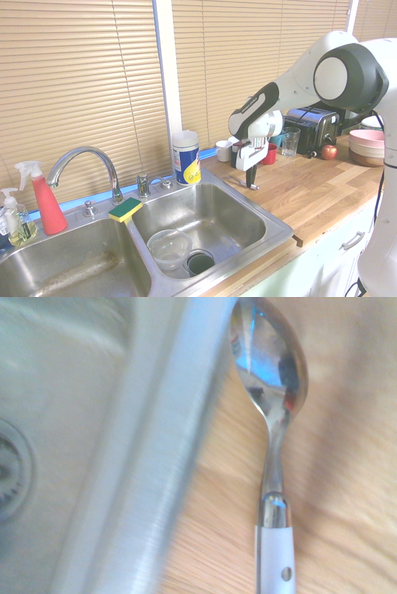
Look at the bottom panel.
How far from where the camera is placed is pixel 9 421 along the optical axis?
38.0 centimetres

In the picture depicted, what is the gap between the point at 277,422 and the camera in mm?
164

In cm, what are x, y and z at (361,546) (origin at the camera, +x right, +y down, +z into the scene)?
(7.2, 4.6, 16.7)

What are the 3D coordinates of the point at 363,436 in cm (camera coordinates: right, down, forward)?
(7.2, -0.3, 16.6)

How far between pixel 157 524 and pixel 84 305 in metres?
0.265

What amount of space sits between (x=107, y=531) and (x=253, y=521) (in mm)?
67

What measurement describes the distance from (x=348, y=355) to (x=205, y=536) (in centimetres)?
10.3

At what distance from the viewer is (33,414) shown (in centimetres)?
37.7

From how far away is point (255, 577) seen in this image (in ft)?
0.525

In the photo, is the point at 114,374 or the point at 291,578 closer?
the point at 291,578

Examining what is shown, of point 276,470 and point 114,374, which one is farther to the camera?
point 114,374

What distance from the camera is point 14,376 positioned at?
14.92 inches

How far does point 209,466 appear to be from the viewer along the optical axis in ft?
0.566

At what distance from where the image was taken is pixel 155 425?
0.166 meters

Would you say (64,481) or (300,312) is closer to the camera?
(300,312)

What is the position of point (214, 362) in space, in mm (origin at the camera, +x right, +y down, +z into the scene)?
(7, -35, 165)

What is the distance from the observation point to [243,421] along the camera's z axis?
0.171 metres

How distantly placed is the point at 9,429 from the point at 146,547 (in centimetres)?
27.7

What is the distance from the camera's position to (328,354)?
6.57 inches

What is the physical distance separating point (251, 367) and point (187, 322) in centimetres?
3.4

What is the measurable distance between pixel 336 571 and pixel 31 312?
357 mm
